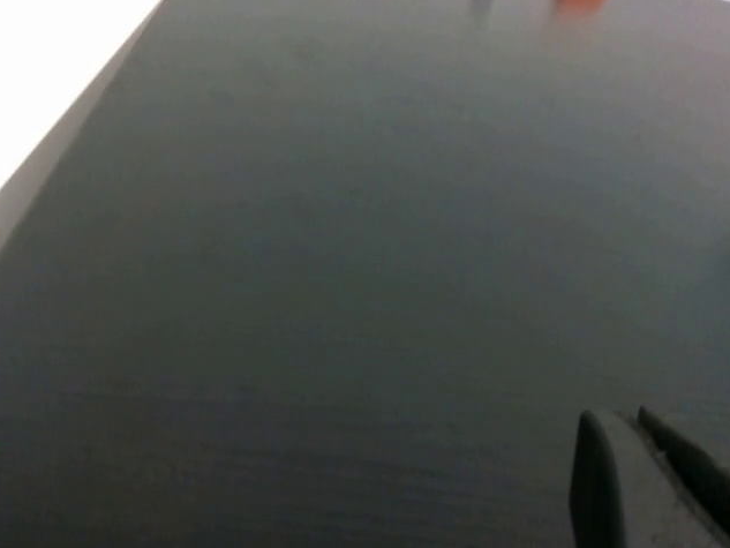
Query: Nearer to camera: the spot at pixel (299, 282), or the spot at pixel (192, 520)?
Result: the spot at pixel (192, 520)
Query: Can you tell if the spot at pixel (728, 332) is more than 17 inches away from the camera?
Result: no
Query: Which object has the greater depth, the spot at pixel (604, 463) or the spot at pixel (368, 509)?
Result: the spot at pixel (368, 509)
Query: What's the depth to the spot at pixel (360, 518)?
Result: 6.7 inches
